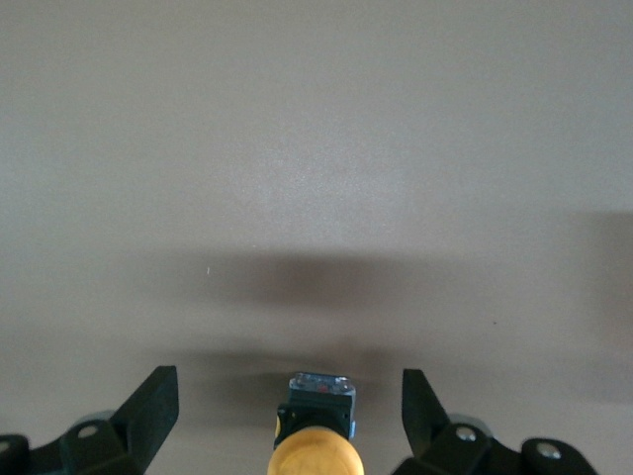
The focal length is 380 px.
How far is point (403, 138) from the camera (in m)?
0.22
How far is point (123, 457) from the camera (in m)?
0.09
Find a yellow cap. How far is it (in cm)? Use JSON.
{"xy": [313, 450], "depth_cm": 15.0}
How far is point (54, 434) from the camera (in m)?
0.23
